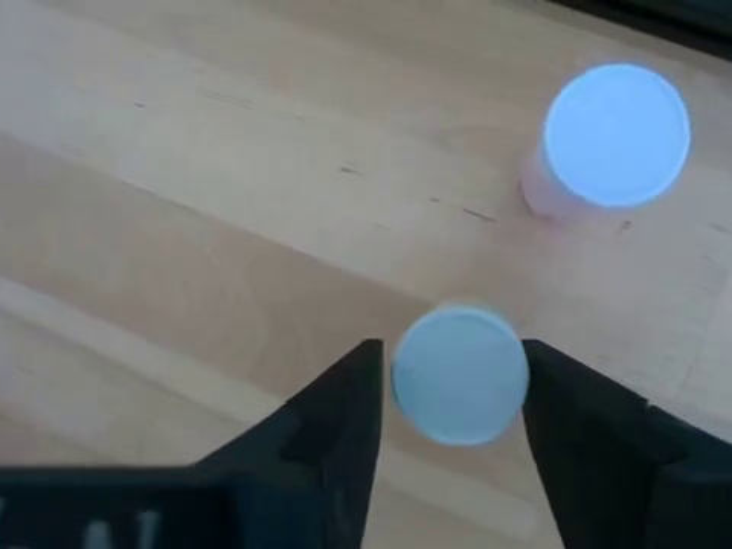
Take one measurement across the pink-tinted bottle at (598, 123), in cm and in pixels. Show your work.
True span ≈ 2.5 cm
Endpoints: (589, 71), (614, 206)
Span in pixels = √((614 - 589)² + (206 - 71)²) = 137 px
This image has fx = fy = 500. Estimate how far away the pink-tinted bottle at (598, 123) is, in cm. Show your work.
Distance = focal length × true span / span in pixels = 500 × 2.5 / 137 = 9.1 cm
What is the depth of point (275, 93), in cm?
16.1
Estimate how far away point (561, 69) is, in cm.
14.8
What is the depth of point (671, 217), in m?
0.15
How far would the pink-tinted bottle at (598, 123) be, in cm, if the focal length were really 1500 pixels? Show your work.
Distance = focal length × true span / span in pixels = 1500 × 2.5 / 137 = 27.4 cm
